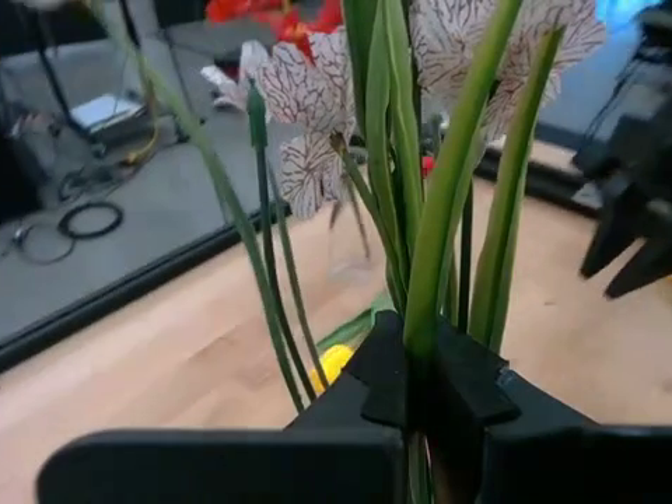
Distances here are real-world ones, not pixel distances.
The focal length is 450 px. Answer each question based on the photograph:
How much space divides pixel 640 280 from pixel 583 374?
120 millimetres

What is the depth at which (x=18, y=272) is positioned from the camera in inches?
78.00

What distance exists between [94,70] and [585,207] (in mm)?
3448

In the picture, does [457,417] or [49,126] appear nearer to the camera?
[457,417]

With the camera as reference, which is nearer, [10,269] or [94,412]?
[94,412]

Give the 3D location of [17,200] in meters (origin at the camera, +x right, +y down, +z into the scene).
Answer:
(-1.553, -0.249, 2.302)

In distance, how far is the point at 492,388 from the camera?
0.213 feet

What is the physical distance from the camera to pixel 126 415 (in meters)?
0.395

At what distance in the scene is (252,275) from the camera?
53.7 cm

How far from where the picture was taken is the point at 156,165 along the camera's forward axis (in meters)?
2.760

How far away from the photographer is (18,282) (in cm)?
193.0

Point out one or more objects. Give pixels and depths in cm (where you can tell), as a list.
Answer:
- table (193,366): 43.3 cm
- white spray (437,198)
- yellow bud (328,367)

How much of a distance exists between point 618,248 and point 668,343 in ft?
0.498

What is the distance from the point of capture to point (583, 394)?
399mm

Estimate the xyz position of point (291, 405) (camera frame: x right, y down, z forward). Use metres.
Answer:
(-0.037, 0.133, 0.394)

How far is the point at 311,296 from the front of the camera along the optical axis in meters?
0.508

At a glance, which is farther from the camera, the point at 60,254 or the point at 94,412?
the point at 60,254

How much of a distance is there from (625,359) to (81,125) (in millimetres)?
3141
